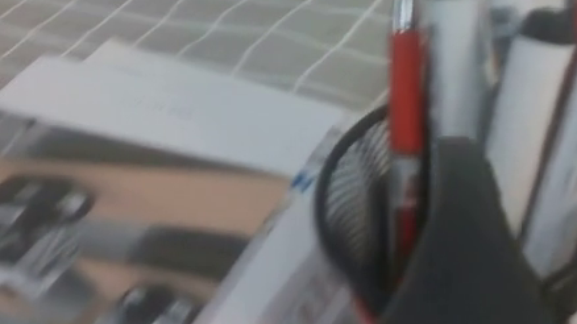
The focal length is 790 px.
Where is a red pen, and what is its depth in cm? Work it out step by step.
Pixel: (406, 103)
Opposite edges: (390, 131), (424, 131)
Apparent span = 424 − 390 = 34 px
Real span ≈ 1.1 cm
Depth = focal length × real span ÷ apparent span = 790 × 1.1 ÷ 34 = 25.6 cm
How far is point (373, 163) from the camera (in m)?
0.267
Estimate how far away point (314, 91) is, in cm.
45.0
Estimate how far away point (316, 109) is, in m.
0.384
